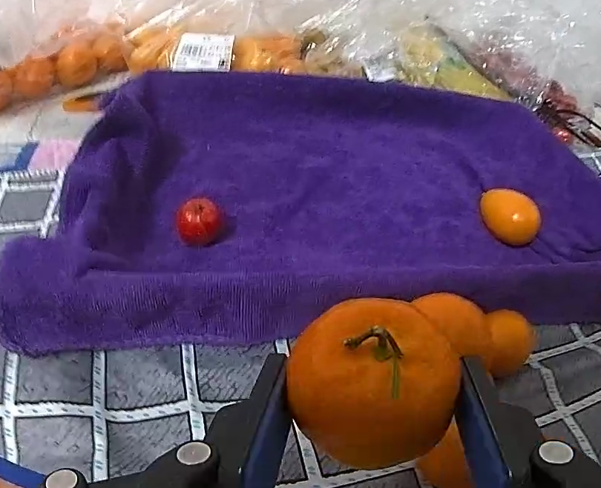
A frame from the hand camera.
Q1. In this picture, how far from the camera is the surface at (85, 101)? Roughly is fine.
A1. 13 inches or so.

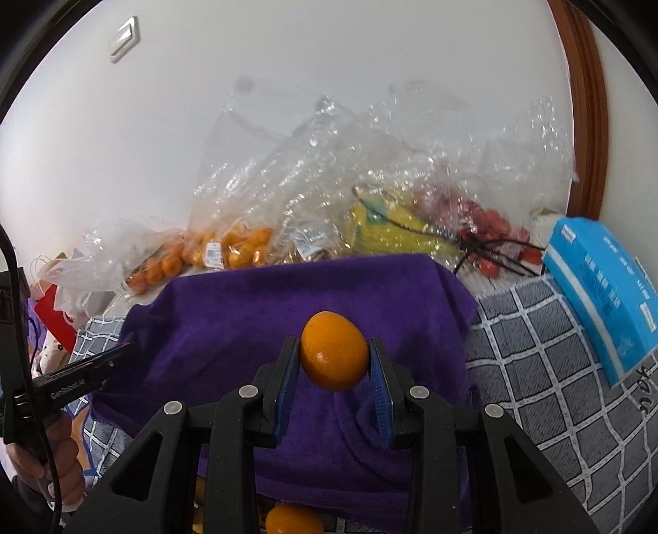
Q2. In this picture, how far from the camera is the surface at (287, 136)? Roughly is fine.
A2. 12 inches or so.

